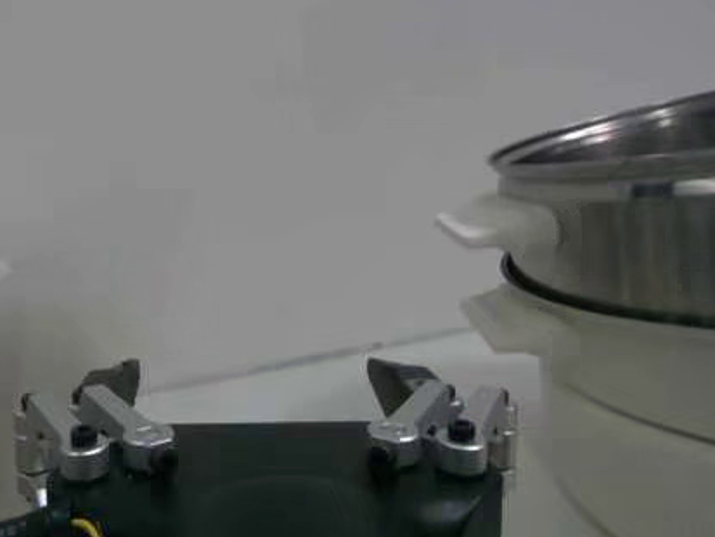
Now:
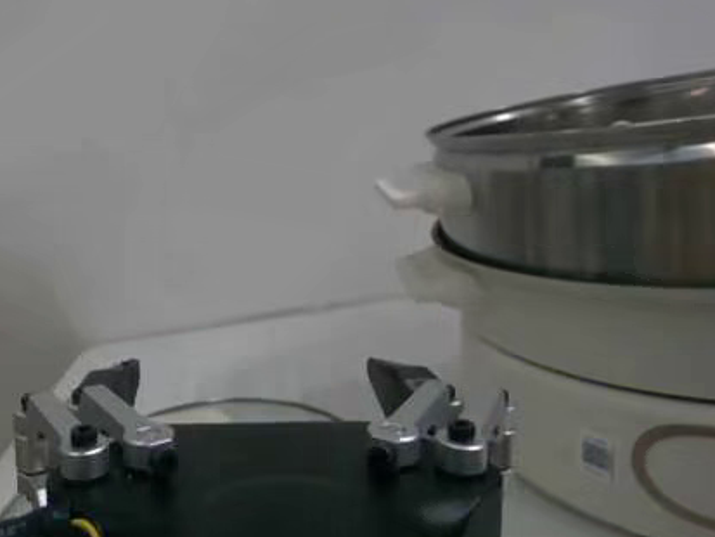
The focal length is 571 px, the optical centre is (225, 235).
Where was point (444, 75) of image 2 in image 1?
[485, 96]
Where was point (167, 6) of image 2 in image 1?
[190, 42]
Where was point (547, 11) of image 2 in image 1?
[592, 23]
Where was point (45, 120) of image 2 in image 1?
[69, 165]
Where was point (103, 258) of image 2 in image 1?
[133, 306]
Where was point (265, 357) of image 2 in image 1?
[313, 407]
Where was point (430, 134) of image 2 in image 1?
[493, 160]
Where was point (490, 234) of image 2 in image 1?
[581, 273]
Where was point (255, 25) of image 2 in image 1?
[282, 56]
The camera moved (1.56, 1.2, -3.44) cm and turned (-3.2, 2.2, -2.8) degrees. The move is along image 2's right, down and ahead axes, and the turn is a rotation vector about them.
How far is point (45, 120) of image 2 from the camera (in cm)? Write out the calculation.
In image 1: (69, 165)
Lens distortion: small
With the camera's turn undone = (69, 165) rotated by (3.2, -2.2, 2.8) degrees = (48, 123)
Disparity in x = 48 - 45 = 3 px, too small to triangulate
Estimated depth: about 70.1 cm
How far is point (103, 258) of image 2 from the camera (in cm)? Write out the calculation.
In image 1: (133, 306)
Lens distortion: small
With the camera's turn undone = (133, 306) rotated by (3.2, -2.2, 2.8) degrees = (108, 269)
Disparity in y = 269 - 258 = 11 px
Pixels from centre = 269 - 235 = 34 px
Depth = (focal length * move down - pixels from centre * move ahead) / disparity = (571 * 1.2 - 34 * (-3.44)) / 11 = (685.2 - (-116.96)) / 11 = 802.16 / 11 = 72.9 cm
